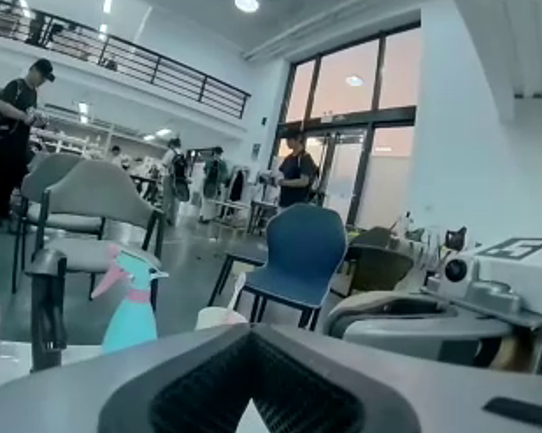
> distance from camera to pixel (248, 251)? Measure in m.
1.7 meters
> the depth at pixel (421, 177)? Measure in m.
3.3 meters
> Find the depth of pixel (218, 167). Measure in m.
5.8 meters
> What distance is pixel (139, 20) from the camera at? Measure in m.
5.2 meters
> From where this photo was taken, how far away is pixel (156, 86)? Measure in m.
5.0 meters
